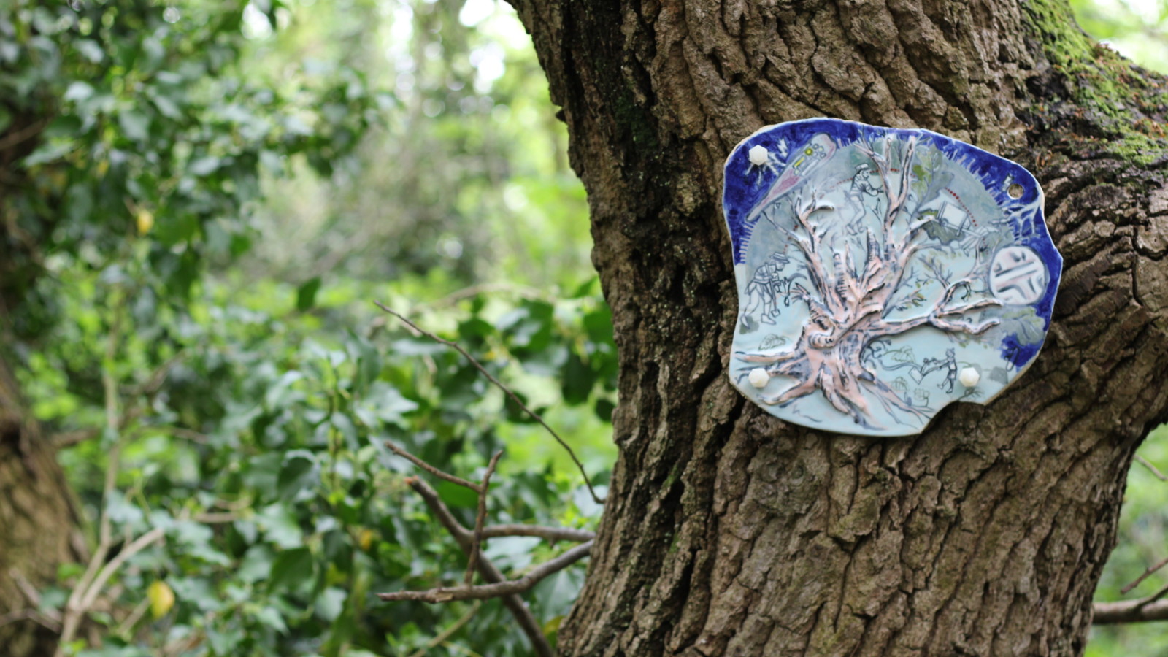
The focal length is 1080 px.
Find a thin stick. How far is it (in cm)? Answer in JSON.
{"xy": [500, 387], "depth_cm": 85.7}
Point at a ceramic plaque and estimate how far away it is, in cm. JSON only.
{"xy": [882, 274], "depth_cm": 66.9}
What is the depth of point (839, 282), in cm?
67.4
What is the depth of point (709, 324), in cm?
70.7
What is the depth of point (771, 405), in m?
0.675
